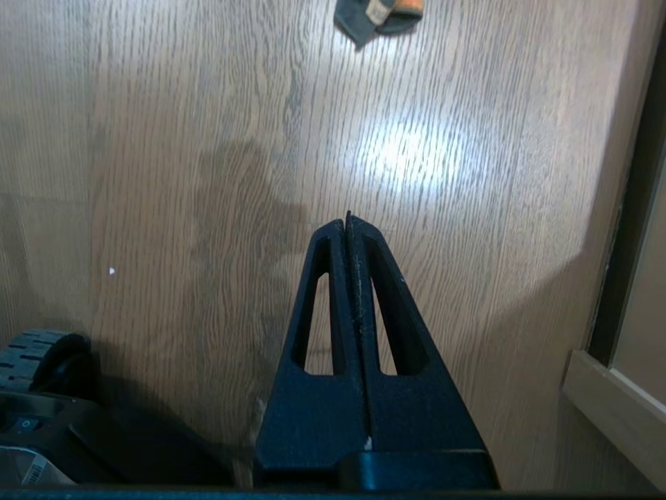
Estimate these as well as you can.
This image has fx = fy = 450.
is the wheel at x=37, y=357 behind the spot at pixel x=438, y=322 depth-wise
no
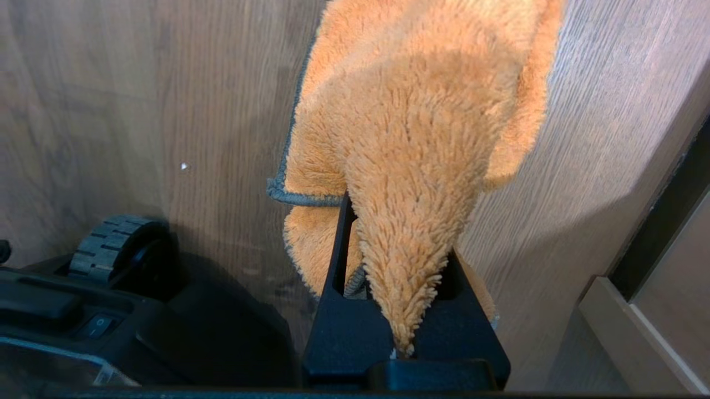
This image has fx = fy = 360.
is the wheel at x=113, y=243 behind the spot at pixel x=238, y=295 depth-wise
no
